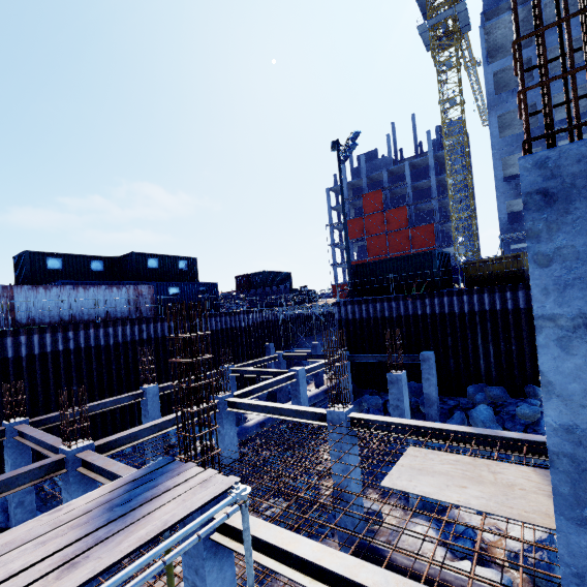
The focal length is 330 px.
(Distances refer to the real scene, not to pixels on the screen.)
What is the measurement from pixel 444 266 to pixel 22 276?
28058 mm

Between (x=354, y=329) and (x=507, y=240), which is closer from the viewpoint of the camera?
(x=354, y=329)

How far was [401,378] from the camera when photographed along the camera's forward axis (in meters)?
13.2

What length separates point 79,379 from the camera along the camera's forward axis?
55.3ft

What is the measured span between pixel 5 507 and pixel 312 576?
1386 cm

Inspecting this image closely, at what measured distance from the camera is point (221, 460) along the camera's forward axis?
11191mm

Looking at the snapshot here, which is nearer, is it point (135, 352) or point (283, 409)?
point (283, 409)

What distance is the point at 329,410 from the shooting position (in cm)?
938

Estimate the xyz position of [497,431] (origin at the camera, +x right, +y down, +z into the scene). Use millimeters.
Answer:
(4534, 3082, 7362)

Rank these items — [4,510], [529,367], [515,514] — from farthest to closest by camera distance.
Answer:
[529,367] > [4,510] > [515,514]

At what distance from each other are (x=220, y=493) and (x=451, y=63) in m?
56.7

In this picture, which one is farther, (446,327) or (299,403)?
(446,327)

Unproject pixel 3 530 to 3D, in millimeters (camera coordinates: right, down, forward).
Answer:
(-10111, 8282, 11038)

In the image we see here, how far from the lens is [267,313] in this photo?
35.1 meters

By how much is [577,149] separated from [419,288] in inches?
771

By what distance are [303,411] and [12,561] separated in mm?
8281

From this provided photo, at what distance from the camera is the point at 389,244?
195 ft

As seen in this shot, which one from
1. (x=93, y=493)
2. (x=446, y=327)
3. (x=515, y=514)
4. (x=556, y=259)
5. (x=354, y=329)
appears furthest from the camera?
(x=354, y=329)

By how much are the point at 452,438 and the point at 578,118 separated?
728 centimetres

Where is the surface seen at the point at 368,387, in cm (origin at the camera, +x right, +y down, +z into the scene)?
(499, 628, 2200)

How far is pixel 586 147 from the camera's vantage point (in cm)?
244

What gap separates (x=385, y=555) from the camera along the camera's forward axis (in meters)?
7.41

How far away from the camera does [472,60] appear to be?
70.4 m
